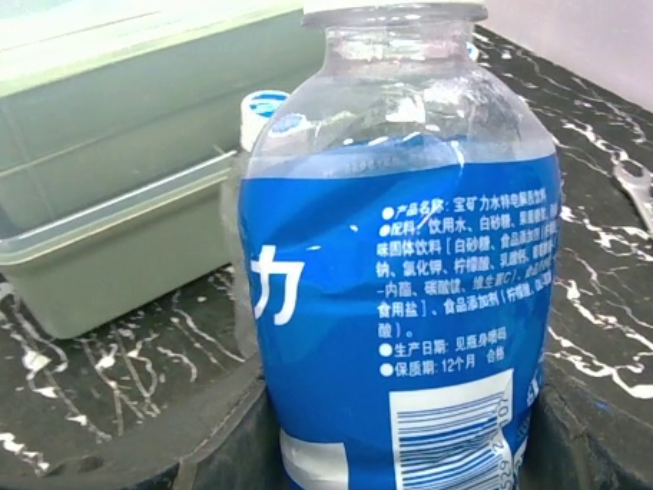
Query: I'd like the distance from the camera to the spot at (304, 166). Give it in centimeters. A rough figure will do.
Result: 9 cm
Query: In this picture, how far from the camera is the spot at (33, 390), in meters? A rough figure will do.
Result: 0.45 m
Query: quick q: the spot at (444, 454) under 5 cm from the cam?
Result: no
